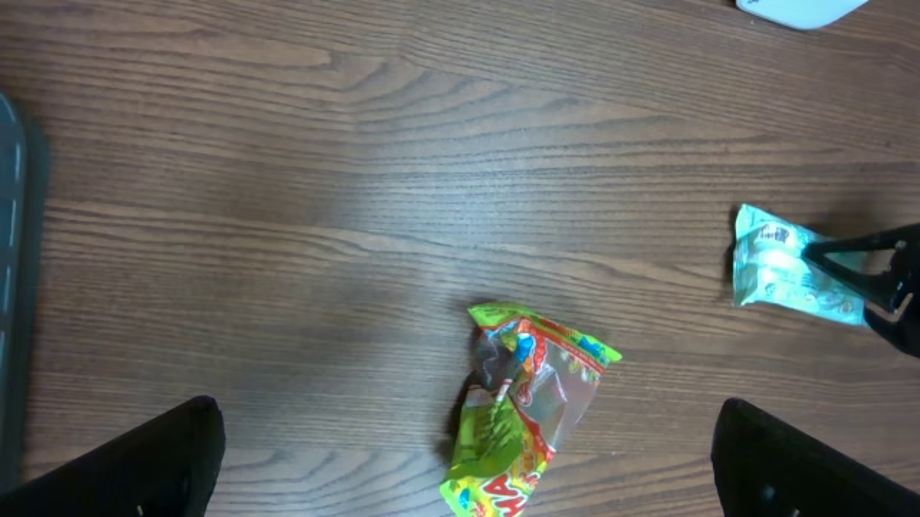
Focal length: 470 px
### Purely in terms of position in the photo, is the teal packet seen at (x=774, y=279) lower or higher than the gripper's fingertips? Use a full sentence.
The teal packet seen at (x=774, y=279) is higher in the photo.

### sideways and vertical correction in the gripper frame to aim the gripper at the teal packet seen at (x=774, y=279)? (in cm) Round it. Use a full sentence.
Aligning the claw with the teal packet seen at (x=774, y=279) in the gripper's own frame takes 26cm right and 11cm down.

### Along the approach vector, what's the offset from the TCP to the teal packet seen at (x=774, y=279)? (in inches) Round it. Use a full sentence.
The fingertips would draw even with the teal packet seen at (x=774, y=279) after a forward move of 10in.

